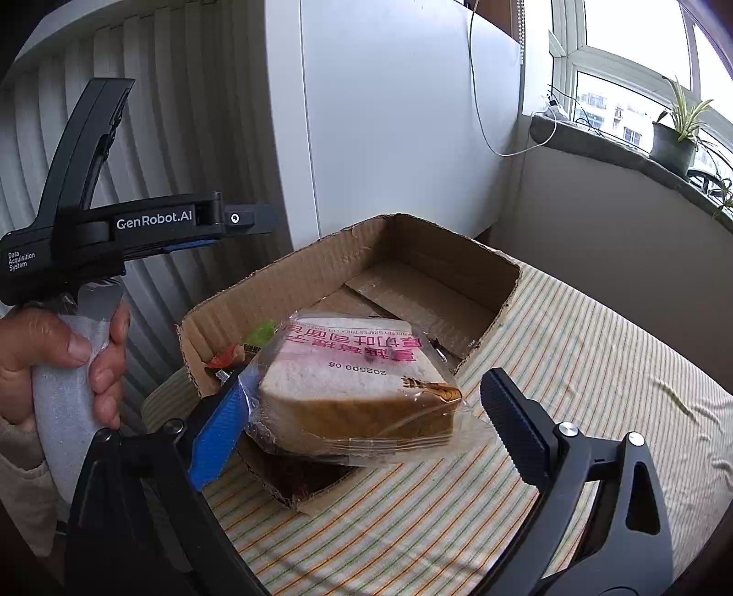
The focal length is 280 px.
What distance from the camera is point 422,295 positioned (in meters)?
0.29

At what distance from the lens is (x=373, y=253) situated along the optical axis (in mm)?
324

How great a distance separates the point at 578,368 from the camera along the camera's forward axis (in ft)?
0.69

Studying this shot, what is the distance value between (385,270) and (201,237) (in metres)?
0.24

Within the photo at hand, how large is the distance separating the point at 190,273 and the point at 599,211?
2.807 feet

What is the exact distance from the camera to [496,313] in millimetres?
268

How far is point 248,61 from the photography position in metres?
0.18

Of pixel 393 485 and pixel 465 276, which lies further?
pixel 465 276

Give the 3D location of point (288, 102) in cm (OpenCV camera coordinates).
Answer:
(-7.0, -16.6, 20.4)

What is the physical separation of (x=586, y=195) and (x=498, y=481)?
0.69 metres

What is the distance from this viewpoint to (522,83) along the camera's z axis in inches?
19.32

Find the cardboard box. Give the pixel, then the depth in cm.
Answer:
(412,243), 31.9 cm

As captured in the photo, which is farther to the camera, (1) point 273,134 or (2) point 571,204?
(2) point 571,204

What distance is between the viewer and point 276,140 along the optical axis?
21.6 centimetres

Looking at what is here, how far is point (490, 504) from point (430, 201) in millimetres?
433

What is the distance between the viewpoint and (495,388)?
9.4 cm

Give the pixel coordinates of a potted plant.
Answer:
(674,142)

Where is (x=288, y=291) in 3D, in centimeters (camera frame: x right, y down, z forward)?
(-7.5, 0.2, 26.3)

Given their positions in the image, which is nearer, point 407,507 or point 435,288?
point 407,507

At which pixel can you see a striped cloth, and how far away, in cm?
[573,367], 21.2 cm
